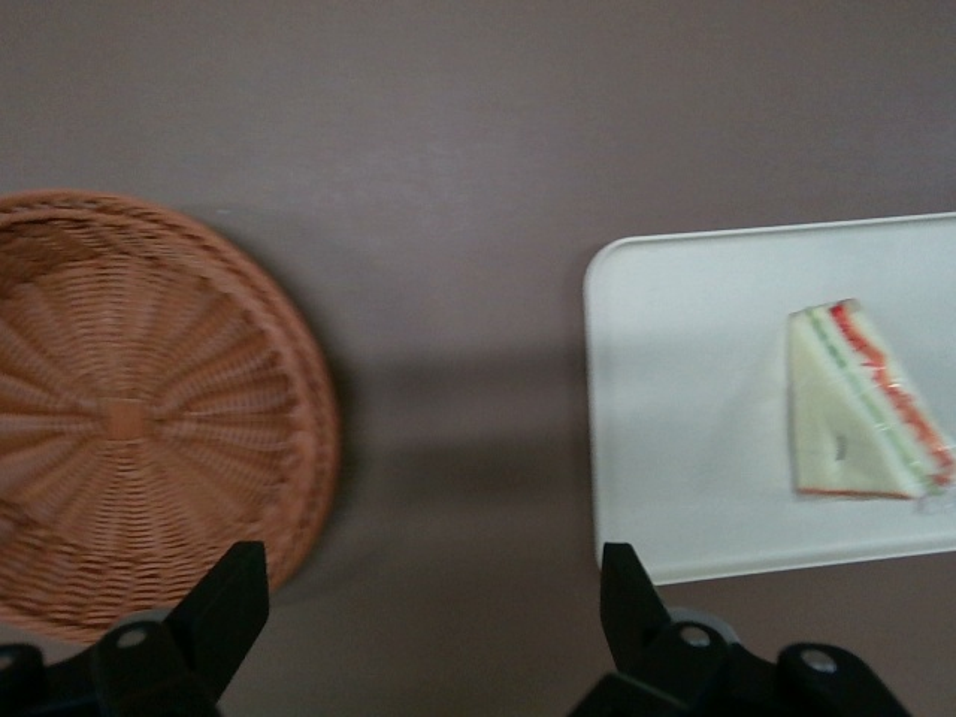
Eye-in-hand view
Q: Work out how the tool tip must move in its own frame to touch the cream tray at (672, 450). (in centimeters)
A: You'd move 15.8 cm right, 5.6 cm down and 26.7 cm forward.
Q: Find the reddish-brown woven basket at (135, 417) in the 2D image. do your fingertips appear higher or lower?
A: The fingertips are lower in the 2D image.
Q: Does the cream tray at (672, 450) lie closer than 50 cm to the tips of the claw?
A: Yes.
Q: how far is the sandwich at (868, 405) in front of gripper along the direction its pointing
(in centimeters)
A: It's 21.5 cm.
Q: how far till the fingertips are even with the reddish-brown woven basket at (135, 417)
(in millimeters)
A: Approximately 232 mm.
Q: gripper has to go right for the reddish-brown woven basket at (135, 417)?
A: No.
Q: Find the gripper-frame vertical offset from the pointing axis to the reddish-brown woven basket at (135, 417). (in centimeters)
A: Move the gripper 2.1 cm down.
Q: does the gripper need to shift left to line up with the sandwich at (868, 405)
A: No.
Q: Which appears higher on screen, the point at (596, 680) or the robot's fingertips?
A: The robot's fingertips are higher in the picture.
